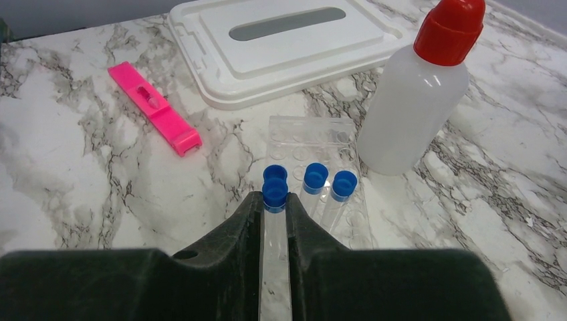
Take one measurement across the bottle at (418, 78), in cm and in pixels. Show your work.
True span ≈ 5.5 cm
Opposite edges: (390, 59), (456, 104)
Span in the image = √((456 - 390)² + (104 - 59)²) = 80 px
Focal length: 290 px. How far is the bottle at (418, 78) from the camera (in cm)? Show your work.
Distance from the camera = focal length × true span / span in the image = 290 × 5.5 / 80 = 19.9 cm
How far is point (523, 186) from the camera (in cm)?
26.9
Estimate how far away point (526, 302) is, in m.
0.209
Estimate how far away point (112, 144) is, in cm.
27.4
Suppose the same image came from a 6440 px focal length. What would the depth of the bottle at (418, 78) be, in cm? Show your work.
Distance from the camera = focal length × true span / span in the image = 6440 × 5.5 / 80 = 442.8 cm
